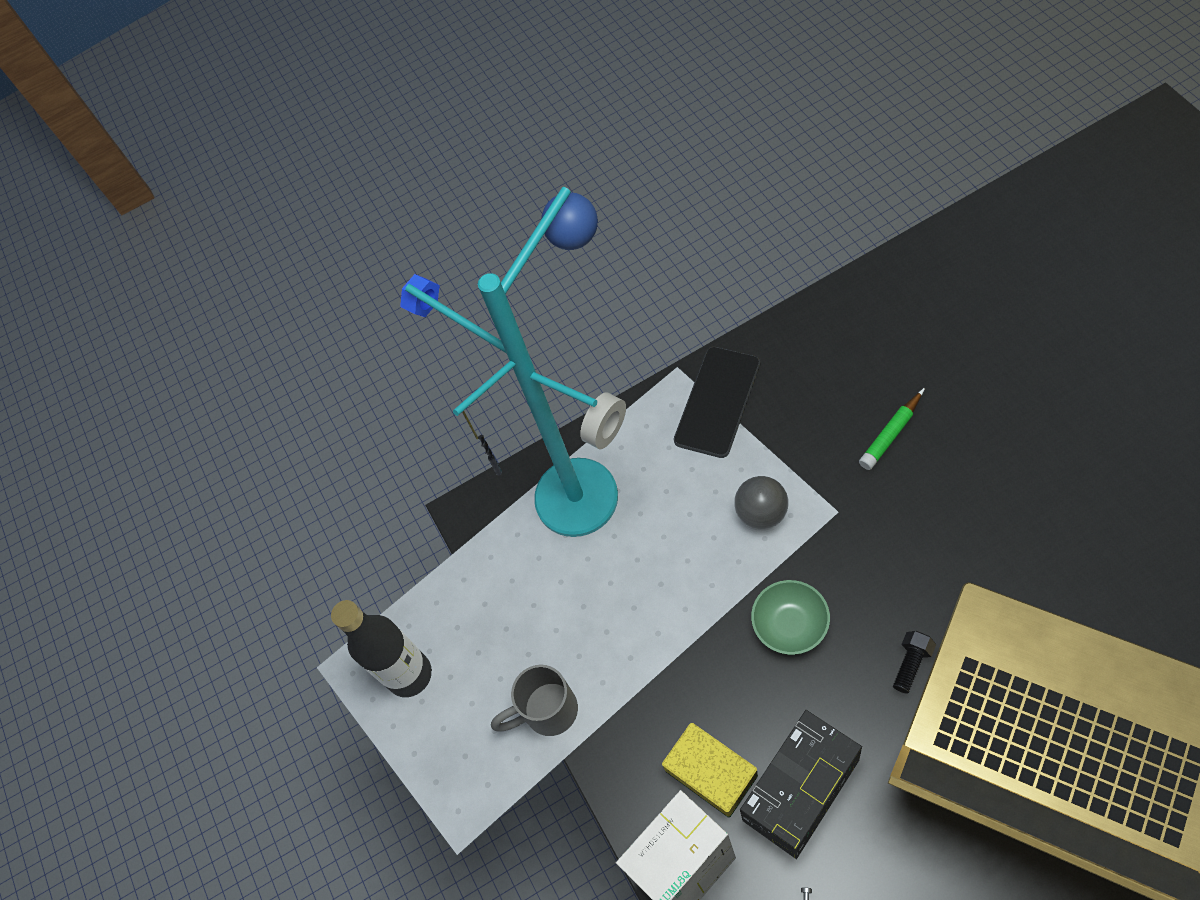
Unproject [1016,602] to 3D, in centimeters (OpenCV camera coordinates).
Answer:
(48.8, 17.9, 135.8)

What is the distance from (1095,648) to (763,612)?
1.235ft

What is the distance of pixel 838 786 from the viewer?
1.25 m

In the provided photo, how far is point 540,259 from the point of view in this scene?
250.4cm

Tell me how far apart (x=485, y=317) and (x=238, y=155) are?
821mm

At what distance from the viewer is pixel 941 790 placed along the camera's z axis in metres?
1.13

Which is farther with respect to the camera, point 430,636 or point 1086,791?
point 430,636

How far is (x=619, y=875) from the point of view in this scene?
6.264ft

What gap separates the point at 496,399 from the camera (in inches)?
92.93

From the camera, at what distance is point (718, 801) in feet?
4.21

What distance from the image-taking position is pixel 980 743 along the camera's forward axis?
1.29 m

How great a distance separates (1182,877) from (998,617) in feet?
1.08

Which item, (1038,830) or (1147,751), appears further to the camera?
(1147,751)

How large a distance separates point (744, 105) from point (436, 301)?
160.4 centimetres

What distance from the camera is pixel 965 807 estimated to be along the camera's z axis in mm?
1099

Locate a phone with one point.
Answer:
[717, 402]

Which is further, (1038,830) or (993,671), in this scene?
(993,671)

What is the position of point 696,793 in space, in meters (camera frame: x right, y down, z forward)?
(0.110, 0.390, 1.317)

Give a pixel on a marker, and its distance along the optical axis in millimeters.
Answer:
(889,433), 1473 millimeters
